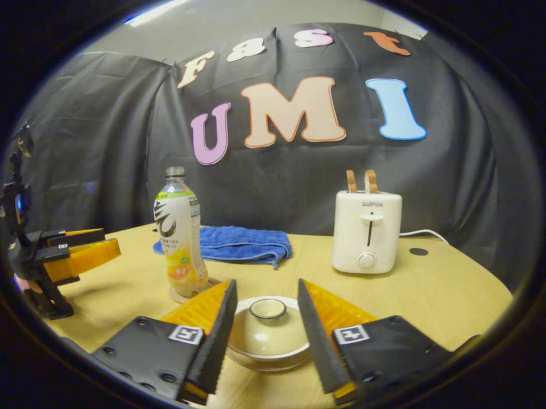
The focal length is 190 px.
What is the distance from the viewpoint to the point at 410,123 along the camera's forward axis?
0.444m

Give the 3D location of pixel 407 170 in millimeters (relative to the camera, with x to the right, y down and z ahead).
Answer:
(453, -135, 480)

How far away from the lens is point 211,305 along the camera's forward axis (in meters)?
0.095

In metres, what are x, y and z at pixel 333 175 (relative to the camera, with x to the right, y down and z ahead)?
(0.217, -0.121, 0.624)

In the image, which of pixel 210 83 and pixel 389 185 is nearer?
pixel 389 185

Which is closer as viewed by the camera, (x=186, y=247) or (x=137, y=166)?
(x=186, y=247)

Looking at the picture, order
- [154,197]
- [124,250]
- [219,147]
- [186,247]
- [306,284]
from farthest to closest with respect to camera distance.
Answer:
1. [154,197]
2. [219,147]
3. [124,250]
4. [186,247]
5. [306,284]

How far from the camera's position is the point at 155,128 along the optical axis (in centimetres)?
88.8

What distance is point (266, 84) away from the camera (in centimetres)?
64.9

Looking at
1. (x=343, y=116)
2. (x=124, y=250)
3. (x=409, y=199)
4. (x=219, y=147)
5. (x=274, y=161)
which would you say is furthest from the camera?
(x=219, y=147)

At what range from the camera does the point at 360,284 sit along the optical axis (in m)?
0.280

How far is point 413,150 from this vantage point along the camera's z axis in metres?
0.460

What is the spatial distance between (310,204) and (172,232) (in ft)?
1.791

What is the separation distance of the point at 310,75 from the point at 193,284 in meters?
0.872

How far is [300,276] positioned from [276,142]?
0.575m

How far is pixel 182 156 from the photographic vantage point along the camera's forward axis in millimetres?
916

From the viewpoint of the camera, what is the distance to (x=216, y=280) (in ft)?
0.988

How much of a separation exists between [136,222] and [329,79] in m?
1.296

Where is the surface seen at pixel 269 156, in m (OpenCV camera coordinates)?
(-0.012, -0.222, 0.713)

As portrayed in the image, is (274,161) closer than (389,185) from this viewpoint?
No

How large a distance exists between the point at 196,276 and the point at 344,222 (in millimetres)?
286

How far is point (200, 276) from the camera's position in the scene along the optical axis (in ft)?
0.813

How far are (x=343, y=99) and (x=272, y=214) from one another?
24.00 inches
